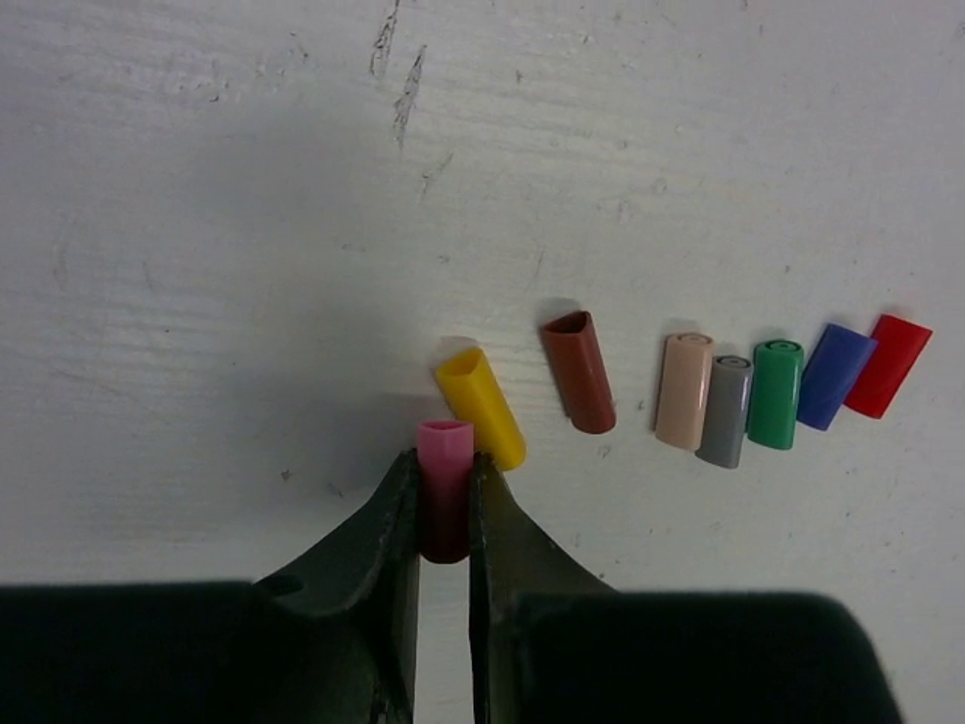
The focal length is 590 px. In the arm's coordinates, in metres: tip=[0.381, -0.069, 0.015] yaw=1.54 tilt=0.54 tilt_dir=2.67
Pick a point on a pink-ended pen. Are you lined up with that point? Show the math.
Pink-ended pen: pixel (444, 441)
Where the gripper would land: (454, 452)
Gap right in the picture ≈ -0.006 m
Gap up in the picture ≈ 0.015 m
Picture right, in the arm's axes = (cos(yaw), sin(yaw)) = (cos(1.54), sin(1.54)) = (0.031, 1.000)
Picture up, in the arm's axes = (-sin(yaw), cos(yaw)) = (-1.000, 0.031)
Move = gap right × picture right + gap up × picture up = -0.006 × (0.031, 1.000) + 0.015 × (-1.000, 0.031) = (-0.015, -0.006) m
Target = tip + move = (0.381, -0.069) + (-0.015, -0.006) = (0.366, -0.075) m
Distance to move = √((-0.015)² + (-0.006)²) = 0.016 m
Lined up (within 0.02 m)? 0.016 < 0.02, so yes
